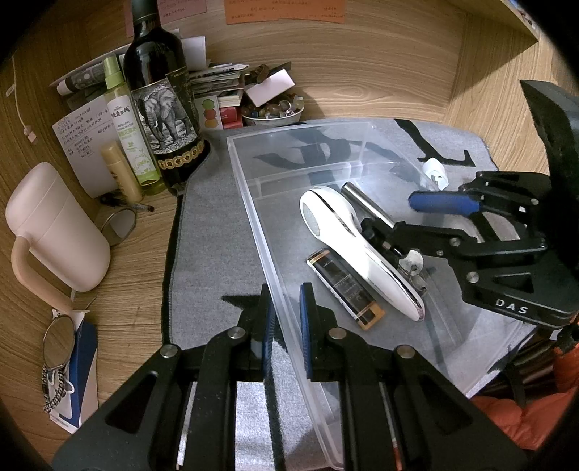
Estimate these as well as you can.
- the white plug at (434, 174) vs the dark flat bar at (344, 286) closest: The dark flat bar.
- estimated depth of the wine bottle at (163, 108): 6.9in.
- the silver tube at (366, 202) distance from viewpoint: 8.9in.
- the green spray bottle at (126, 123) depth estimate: 7.5in.
